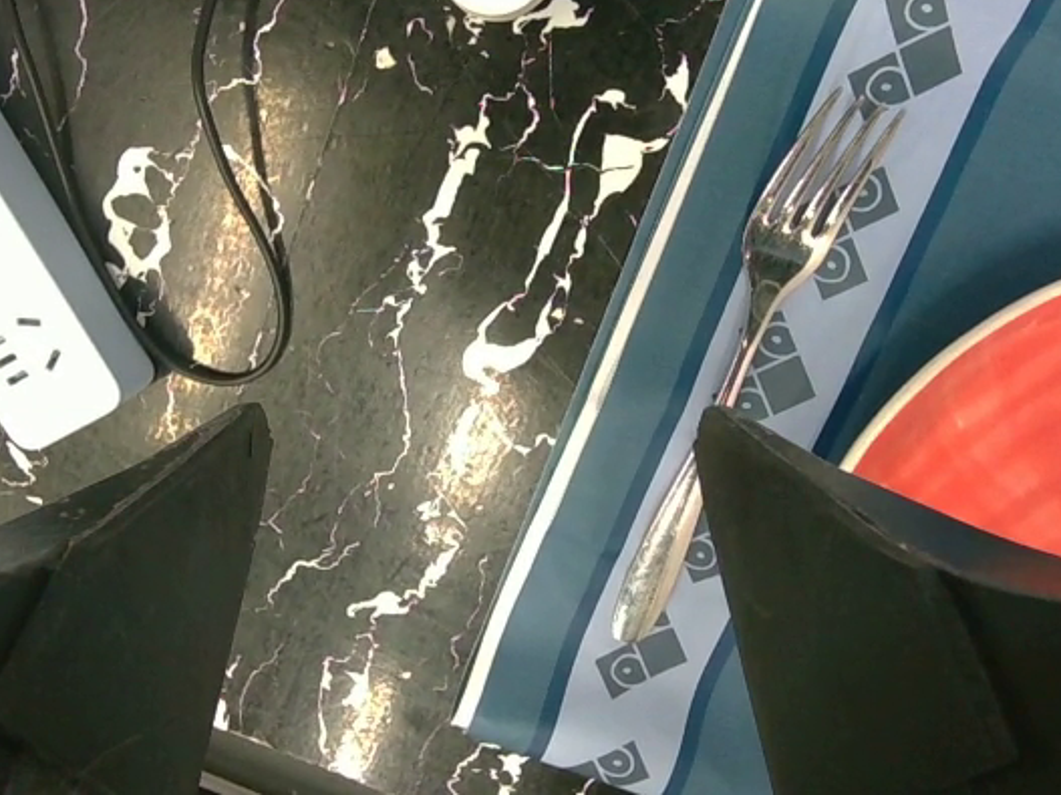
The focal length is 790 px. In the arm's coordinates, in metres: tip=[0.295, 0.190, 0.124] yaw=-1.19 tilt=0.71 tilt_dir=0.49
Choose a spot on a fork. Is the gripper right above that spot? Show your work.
Fork: pixel (812, 192)
Spot straight below the gripper: (516, 322)
Offset right in the image ~ 0.090 m
Offset up in the image ~ 0.042 m
Image right, in the arm's axes = (cos(yaw), sin(yaw)) = (cos(-1.19), sin(-1.19)) = (0.372, -0.928)
Image up, in the arm's axes = (-sin(yaw), cos(yaw)) = (0.928, 0.372)
Move = offset right * image right + offset up * image up = 0.090 * (0.372, -0.928) + 0.042 * (0.928, 0.372) = (0.072, -0.068) m
Goal = tip + move = (0.295, 0.190) + (0.072, -0.068) = (0.367, 0.122) m
Distance to move = sqrt(0.072**2 + (-0.068)**2) = 0.099 m
Lined up (within 0.02 m)? 0.099 >= 0.02, so no
